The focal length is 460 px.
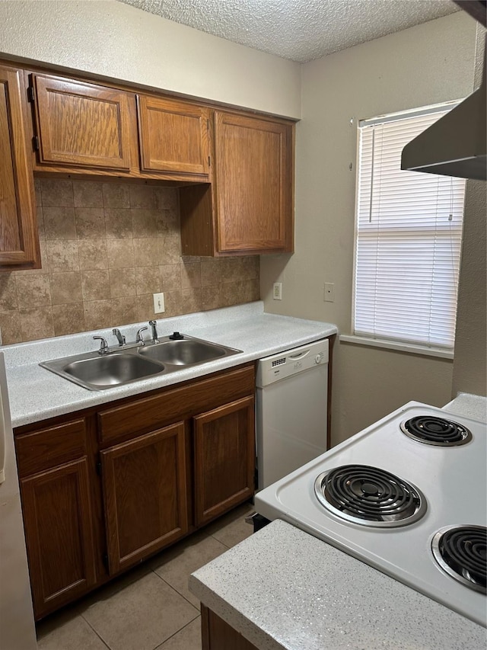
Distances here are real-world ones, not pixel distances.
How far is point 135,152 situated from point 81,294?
2.52 ft

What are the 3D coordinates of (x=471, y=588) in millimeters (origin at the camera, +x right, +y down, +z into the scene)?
(393, 454, 786)

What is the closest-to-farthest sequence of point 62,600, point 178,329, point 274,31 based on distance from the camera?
1. point 62,600
2. point 274,31
3. point 178,329

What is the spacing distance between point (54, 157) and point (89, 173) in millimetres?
166

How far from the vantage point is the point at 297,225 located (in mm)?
2984

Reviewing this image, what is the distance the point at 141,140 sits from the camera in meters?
2.15

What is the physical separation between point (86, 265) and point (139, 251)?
325 millimetres

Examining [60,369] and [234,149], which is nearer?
[60,369]

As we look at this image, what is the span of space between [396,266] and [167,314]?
4.47ft

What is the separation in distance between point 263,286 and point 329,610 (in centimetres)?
264

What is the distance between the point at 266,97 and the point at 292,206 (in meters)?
0.66

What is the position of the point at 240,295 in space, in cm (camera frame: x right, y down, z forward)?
(-2, -21, 318)

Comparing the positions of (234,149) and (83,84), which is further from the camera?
(234,149)

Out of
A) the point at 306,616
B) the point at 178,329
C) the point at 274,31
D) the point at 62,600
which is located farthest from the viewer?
the point at 178,329

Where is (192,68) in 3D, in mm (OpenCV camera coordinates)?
(-256, -1278, 2270)

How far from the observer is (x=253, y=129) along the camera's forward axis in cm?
266

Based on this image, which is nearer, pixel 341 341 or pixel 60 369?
pixel 60 369

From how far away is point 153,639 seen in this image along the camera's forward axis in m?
1.79

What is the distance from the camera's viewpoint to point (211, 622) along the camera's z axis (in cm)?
91

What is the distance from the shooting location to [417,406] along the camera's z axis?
1597 millimetres

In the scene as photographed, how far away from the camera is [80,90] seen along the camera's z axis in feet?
6.36

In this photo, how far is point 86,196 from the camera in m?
2.33

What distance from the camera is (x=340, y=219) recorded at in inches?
108
